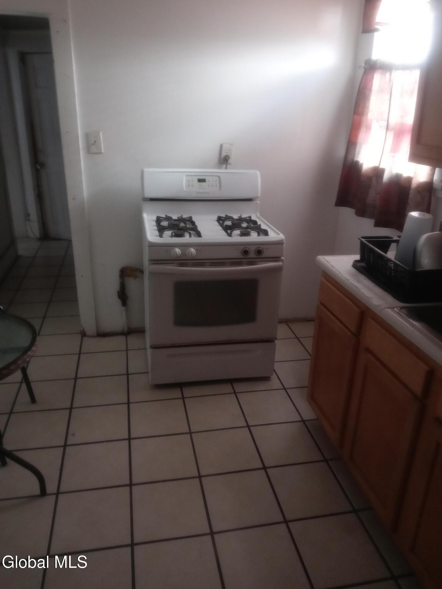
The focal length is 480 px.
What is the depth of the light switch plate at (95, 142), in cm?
297.3
